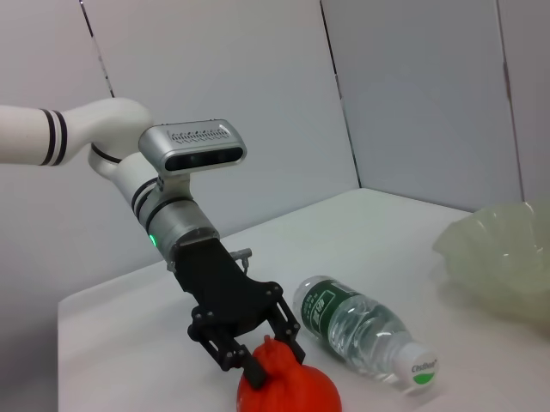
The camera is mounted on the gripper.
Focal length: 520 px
What's the minimum gripper opening that fits around the bottle (inches)?
Answer: 2.4 inches
Find the depth of the bottle. [inches]
Answer: 18.0 inches
